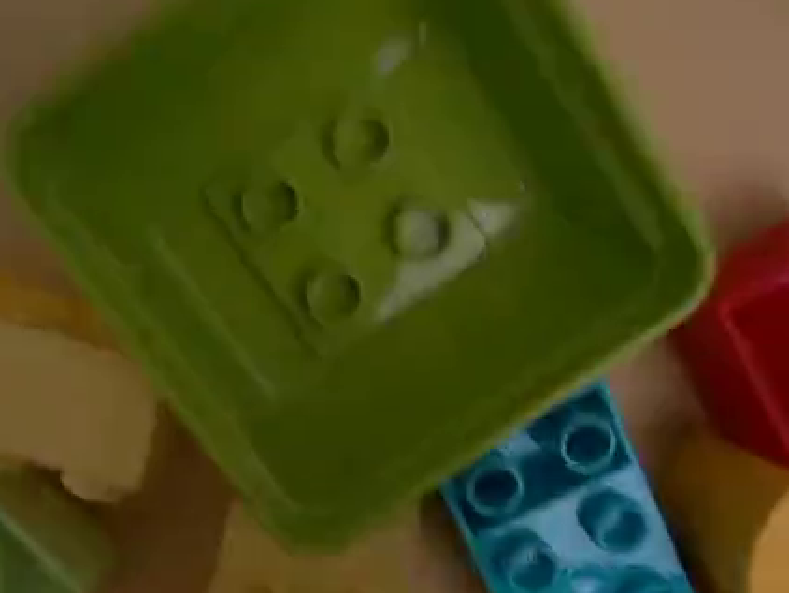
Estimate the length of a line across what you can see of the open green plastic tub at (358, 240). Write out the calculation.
Real size ≈ 6.5 cm
Opposite edges: (134, 353), (586, 46)
Apparent size = √((586 − 134)² + (353 − 46)²) = 546 px
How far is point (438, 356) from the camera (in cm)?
10.5
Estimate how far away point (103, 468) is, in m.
0.108
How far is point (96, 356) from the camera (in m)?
0.103
